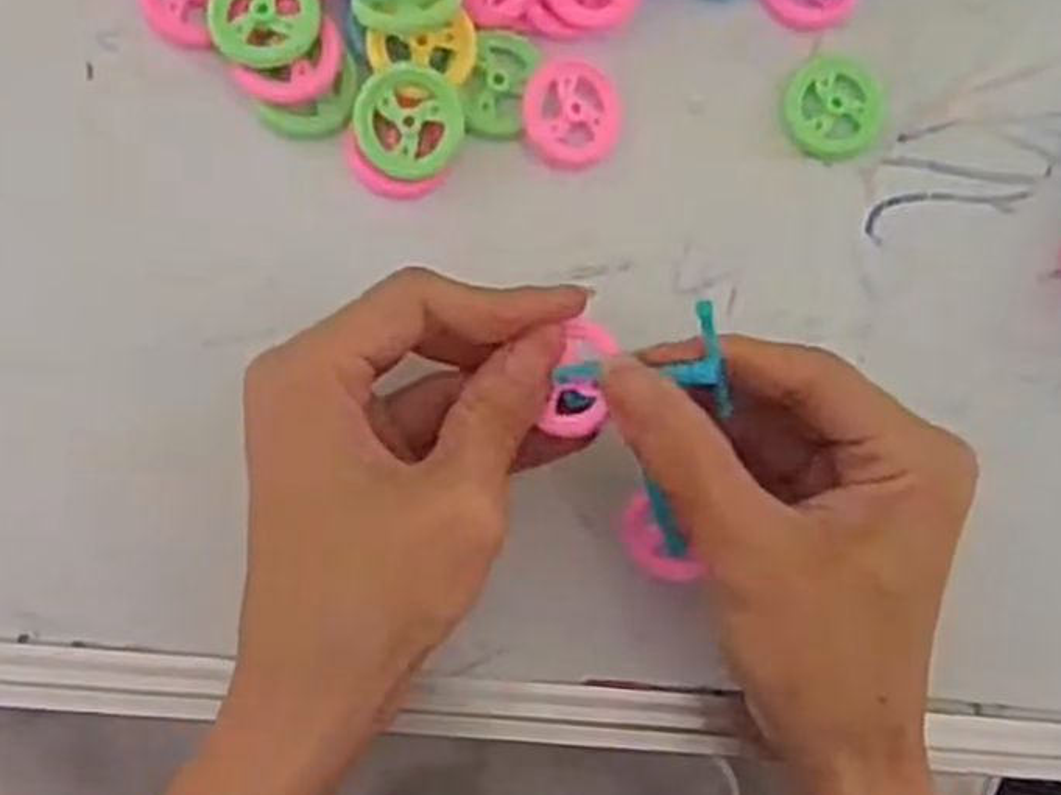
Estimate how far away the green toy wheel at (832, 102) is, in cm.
35.1
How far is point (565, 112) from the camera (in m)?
0.334
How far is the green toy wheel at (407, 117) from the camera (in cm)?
32.3
